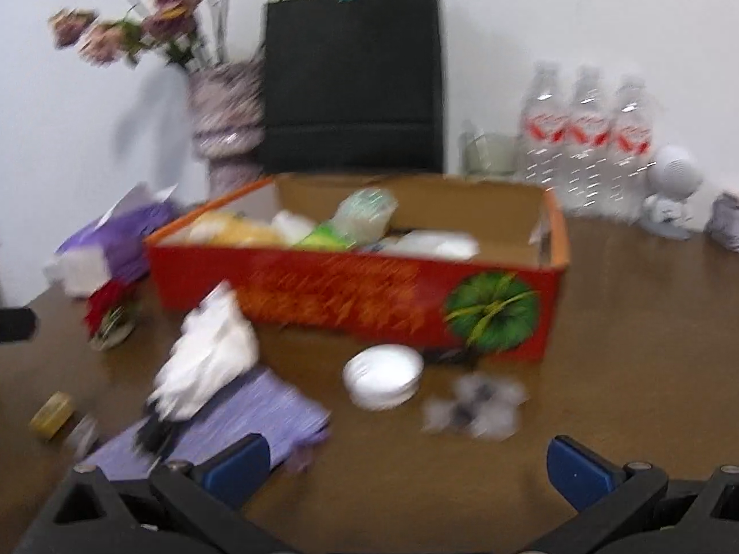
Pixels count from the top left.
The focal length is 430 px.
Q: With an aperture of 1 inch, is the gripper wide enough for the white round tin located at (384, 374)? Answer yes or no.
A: no
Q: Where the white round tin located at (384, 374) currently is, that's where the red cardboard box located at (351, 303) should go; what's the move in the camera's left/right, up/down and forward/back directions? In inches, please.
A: 0.9 inches right, then 1.7 inches down, then 1.4 inches back
